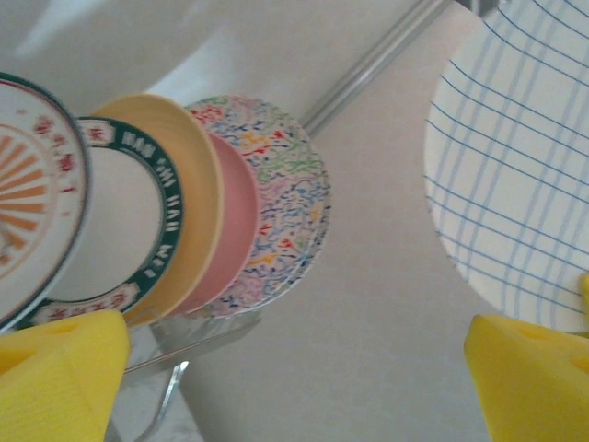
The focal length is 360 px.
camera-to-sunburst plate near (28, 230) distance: 211 mm.
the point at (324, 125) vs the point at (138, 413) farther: The point at (324, 125).
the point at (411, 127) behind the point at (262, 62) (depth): 119 mm.
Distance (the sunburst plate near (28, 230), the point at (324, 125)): 635 mm.
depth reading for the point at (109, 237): 290 mm.
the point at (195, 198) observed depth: 285 mm.
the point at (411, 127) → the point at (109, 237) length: 585 mm.
